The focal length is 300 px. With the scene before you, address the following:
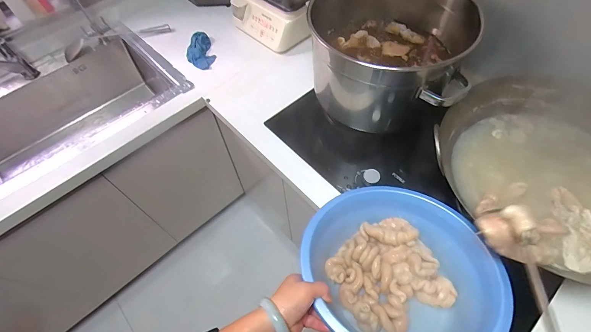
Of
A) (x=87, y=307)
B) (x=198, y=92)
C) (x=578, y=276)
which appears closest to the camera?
(x=578, y=276)

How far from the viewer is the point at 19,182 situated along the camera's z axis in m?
0.77

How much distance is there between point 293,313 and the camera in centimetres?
40.4

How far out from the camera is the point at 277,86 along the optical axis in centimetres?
107.8

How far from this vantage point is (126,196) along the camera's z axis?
109.5cm

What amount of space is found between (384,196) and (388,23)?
495 mm

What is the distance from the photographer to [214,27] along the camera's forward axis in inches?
45.57

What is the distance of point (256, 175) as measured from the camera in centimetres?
165.3

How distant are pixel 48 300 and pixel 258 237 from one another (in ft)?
3.14

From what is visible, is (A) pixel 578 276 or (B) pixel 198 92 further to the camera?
(B) pixel 198 92

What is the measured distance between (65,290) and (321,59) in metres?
1.33

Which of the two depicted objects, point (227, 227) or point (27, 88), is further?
point (227, 227)

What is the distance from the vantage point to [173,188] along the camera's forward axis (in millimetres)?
1260

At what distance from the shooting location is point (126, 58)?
3.990ft

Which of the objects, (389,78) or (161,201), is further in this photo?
(161,201)

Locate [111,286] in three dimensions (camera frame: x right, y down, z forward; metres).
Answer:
(-0.819, 0.535, 1.355)

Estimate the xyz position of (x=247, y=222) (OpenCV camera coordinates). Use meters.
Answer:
(-0.270, 0.322, 1.725)

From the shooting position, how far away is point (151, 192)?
1.18m

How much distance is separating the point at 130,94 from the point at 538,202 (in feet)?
4.85

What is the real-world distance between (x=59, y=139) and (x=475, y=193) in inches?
58.43

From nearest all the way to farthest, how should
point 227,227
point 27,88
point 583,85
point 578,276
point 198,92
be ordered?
point 578,276 < point 583,85 < point 198,92 < point 27,88 < point 227,227

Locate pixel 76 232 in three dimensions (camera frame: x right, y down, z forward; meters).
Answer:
(-0.766, 0.233, 1.064)

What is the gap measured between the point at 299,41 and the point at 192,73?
381 mm
